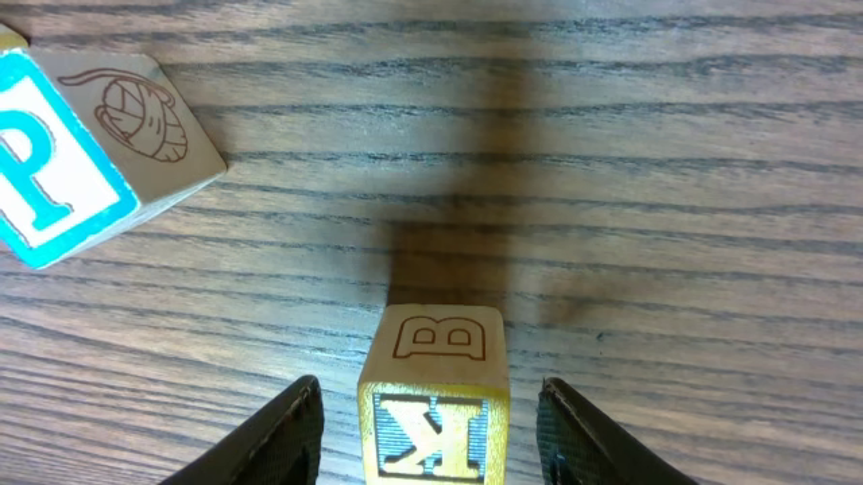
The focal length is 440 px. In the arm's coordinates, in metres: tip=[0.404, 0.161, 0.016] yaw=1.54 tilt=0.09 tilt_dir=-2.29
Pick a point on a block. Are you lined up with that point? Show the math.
Block: pixel (433, 392)
Going straight down, the gripper lands at: (426, 401)
Error right in the picture ≈ 0.002 m
Error up in the picture ≈ 0.013 m
Picture right, in the arm's axes = (cos(yaw), sin(yaw)) = (cos(1.54), sin(1.54)) = (0.031, 1.000)
Picture up, in the arm's axes = (-sin(yaw), cos(yaw)) = (-1.000, 0.031)
Move = error right × picture right + error up × picture up = 0.002 × (0.031, 1.000) + 0.013 × (-1.000, 0.031) = (-0.013, 0.002) m
Goal = tip + move = (0.404, 0.161) + (-0.013, 0.002) = (0.391, 0.163) m
Distance to move = √((-0.013)² + 0.002²) = 0.013 m
Lined up (within 0.02 m)? 0.013 < 0.02, so yes
